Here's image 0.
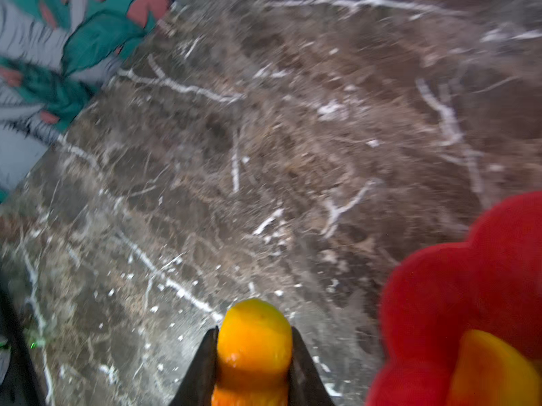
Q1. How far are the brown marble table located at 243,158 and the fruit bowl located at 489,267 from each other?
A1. about 23.7cm

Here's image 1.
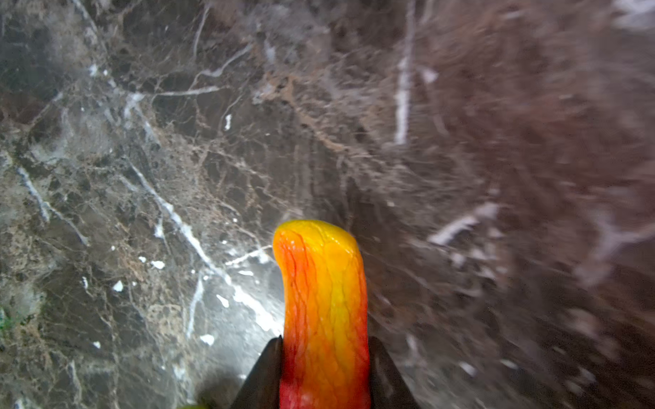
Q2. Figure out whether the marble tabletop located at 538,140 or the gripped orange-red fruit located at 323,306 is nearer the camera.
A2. the gripped orange-red fruit

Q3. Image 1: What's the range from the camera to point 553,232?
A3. about 12.4cm

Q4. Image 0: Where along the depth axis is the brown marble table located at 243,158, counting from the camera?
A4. about 28.5cm

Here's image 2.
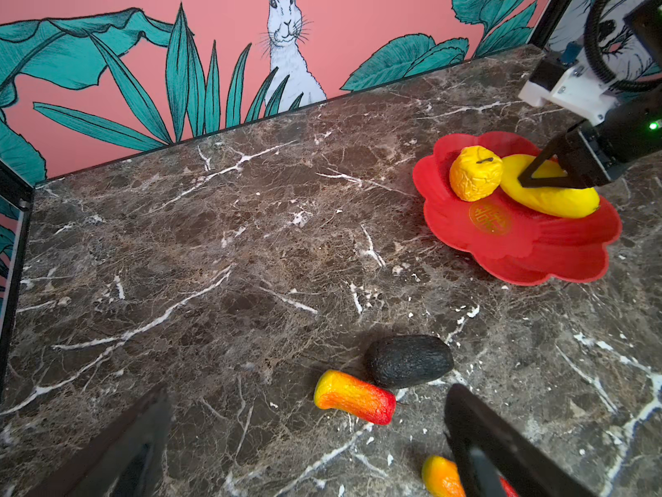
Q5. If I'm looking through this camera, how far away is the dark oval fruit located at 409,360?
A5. about 30.2cm

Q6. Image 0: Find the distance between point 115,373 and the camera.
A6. about 23.2cm

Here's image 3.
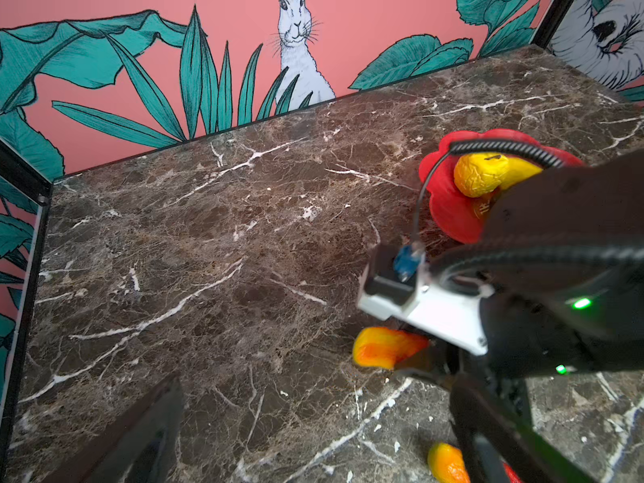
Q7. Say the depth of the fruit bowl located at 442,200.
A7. about 39.2cm

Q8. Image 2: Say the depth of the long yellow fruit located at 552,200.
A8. about 38.4cm

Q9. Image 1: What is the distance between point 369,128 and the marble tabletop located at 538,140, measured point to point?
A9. about 8.8cm

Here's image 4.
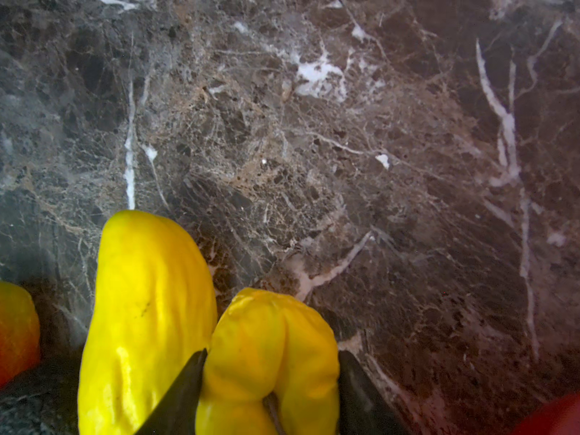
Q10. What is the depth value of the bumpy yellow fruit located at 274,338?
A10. about 8.2cm

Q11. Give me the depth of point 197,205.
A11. about 14.3cm

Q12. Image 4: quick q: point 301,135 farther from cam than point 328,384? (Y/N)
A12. Y

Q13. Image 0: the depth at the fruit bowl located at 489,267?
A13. about 17.3cm

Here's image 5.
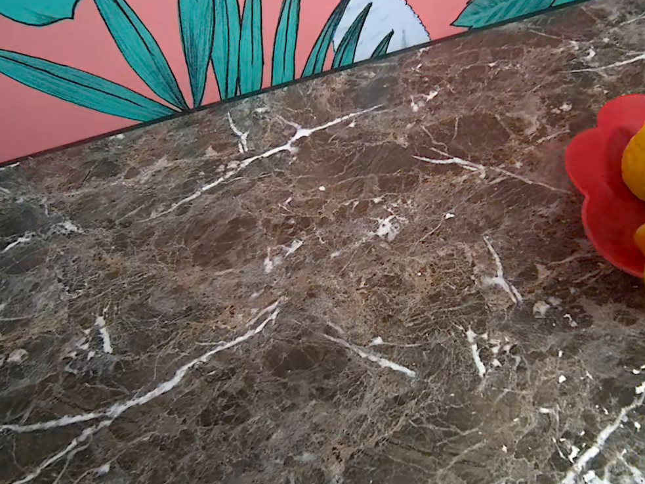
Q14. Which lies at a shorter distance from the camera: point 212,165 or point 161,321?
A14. point 161,321

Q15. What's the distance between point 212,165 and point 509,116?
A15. about 34.7cm

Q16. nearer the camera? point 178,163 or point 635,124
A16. point 635,124

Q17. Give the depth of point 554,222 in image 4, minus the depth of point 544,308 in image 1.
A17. 2.6cm

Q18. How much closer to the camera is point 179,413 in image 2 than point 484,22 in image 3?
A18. 31.3cm

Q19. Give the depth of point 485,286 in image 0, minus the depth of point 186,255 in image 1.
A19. 3.2cm

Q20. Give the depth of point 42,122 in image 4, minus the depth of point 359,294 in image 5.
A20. -25.1cm

